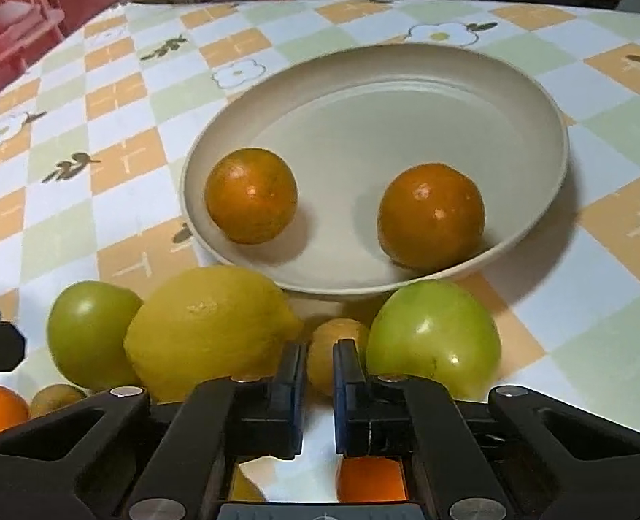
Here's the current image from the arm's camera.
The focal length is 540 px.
Looking through the camera, the plate at pixel (552, 123) is about 25.1 cm away.
Comparing pixel (201, 17) and pixel (543, 324), the more distant object is pixel (201, 17).
The camera is separated from pixel (27, 60) by 88.4 cm.
